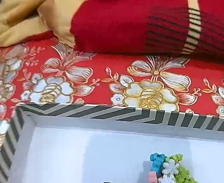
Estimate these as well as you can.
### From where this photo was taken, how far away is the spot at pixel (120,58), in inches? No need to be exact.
The spot at pixel (120,58) sits about 9 inches away.

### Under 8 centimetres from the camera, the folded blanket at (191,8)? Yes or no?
No

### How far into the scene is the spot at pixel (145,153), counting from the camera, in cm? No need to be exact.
Depth: 16 centimetres.

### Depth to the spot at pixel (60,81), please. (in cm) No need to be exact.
The depth is 23 centimetres.

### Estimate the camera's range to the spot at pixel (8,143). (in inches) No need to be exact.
Roughly 6 inches.

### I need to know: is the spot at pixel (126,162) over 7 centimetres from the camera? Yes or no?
Yes

